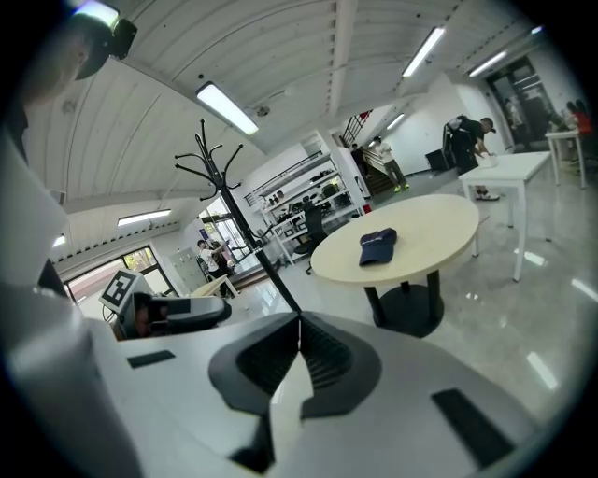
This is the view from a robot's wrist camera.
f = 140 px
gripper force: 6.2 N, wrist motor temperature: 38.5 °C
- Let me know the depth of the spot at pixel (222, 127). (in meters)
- I'd estimate 1.54m.
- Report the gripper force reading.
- 6.2 N
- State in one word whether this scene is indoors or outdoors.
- Indoors
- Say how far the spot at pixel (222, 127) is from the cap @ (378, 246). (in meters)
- Roughly 2.38m in a straight line.
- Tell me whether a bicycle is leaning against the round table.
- No, there isn't one.
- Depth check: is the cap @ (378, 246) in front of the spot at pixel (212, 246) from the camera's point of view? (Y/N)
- Y
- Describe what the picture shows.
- A tilted fisheye view of a bright indoor space shows a gripper in the foreground, a round table with a dark cap on it, a black coat rack, shelves and several people in the background.
